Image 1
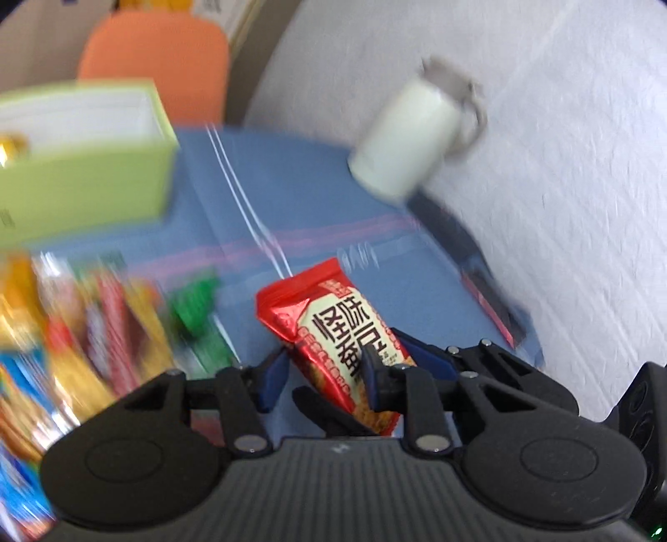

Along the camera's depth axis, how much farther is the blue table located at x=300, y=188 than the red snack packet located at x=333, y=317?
By about 273 mm.
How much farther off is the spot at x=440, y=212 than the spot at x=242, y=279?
Approximately 277 mm.
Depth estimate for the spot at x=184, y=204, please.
Close to 296 mm.
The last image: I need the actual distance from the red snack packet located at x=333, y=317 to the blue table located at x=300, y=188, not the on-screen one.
They're about 315 mm apart.
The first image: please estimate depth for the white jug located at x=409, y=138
459 mm, roughly.
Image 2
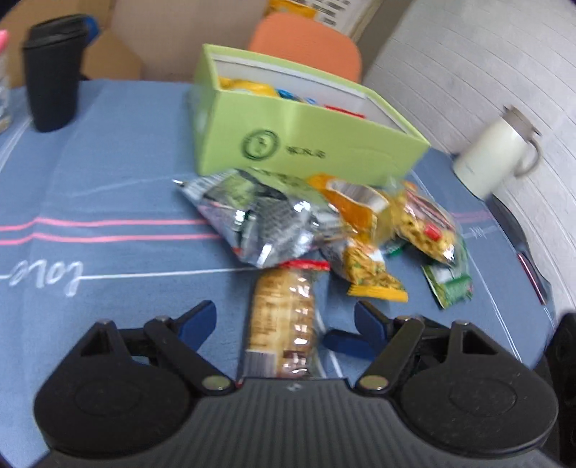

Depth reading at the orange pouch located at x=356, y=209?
210 mm.
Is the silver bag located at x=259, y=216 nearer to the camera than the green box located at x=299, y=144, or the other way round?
The silver bag is in front.
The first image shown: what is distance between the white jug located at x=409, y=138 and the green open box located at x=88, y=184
About 446 mm apart.
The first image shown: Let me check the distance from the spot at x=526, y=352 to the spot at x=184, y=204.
Close to 539 mm.
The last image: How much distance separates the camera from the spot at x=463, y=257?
About 279 mm from the camera.
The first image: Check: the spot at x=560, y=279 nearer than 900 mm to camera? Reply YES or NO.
YES
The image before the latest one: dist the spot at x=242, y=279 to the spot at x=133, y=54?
The distance is about 578 mm.
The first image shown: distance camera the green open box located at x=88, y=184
About 175 mm.
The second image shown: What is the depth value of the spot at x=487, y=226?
Its depth is about 495 mm.
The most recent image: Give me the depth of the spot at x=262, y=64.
It's about 301 mm away.
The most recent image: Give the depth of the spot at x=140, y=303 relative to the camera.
149 mm or so.
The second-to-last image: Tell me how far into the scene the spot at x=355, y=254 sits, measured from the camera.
The camera is 386 mm from the spot at x=355, y=254.
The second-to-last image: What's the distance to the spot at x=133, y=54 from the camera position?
It's 392 mm away.
